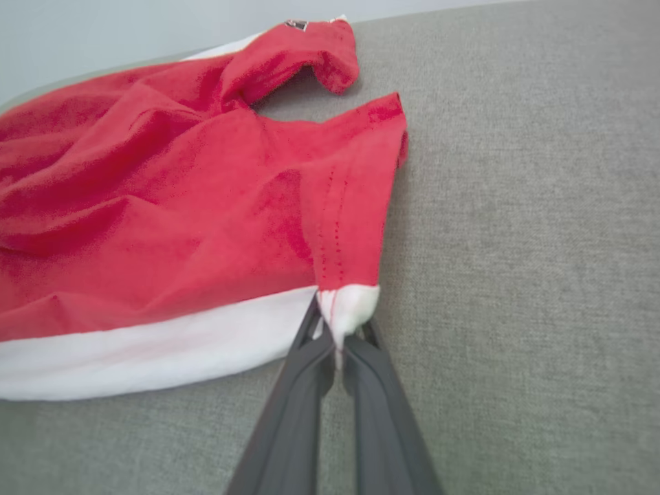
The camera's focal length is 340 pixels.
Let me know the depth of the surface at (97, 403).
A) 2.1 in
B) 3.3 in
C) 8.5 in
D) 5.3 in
D
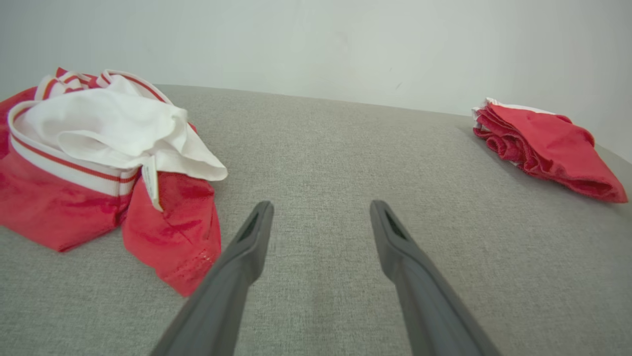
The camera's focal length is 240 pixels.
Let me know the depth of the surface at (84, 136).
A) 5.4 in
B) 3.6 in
A
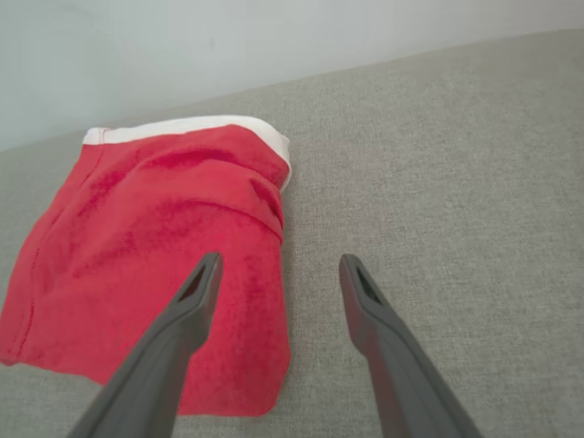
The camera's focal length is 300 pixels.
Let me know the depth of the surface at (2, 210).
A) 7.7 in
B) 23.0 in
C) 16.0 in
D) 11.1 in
D
